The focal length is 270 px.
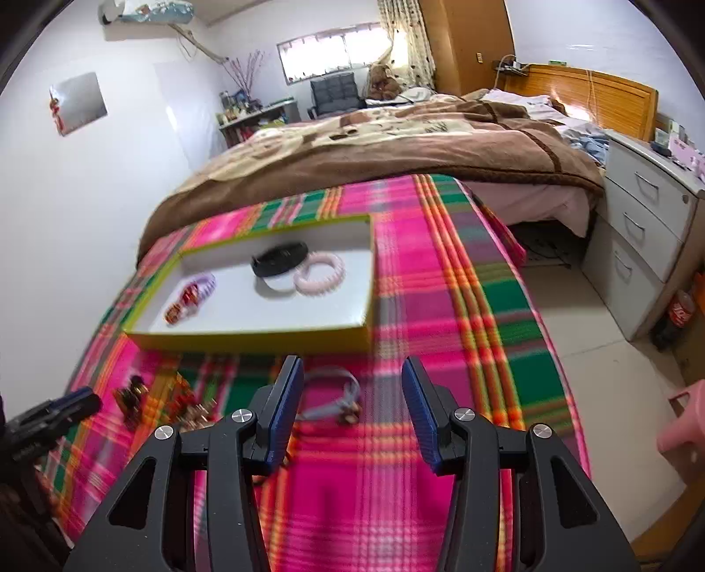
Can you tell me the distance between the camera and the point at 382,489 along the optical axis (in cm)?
12.5

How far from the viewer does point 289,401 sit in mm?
89

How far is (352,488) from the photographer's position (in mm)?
128

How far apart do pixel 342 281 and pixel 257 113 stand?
2.722 m

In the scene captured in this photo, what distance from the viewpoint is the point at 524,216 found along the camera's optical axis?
0.664m

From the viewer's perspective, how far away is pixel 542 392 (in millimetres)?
138

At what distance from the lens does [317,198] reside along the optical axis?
0.414 meters

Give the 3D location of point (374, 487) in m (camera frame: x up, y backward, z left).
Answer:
(-0.110, -0.126, -0.014)

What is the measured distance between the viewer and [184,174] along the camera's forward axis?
1.721 meters

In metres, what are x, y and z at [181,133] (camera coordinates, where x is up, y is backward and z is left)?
(1.344, -1.626, 1.400)

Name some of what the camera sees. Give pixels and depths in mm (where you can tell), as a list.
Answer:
- pink stool (683,423)
- pink coil band (320,275)
- black wristband (280,260)
- grey-lilac bracelet (331,396)
- yellow-rimmed white tray (265,339): 192 mm

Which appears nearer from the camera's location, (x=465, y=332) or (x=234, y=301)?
(x=465, y=332)

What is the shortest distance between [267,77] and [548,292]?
3.135m

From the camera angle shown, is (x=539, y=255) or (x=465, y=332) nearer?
(x=465, y=332)

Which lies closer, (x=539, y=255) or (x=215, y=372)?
(x=215, y=372)

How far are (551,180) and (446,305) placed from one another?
706 mm

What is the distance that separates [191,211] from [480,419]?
93.4 centimetres

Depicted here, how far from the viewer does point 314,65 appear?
208.4 cm
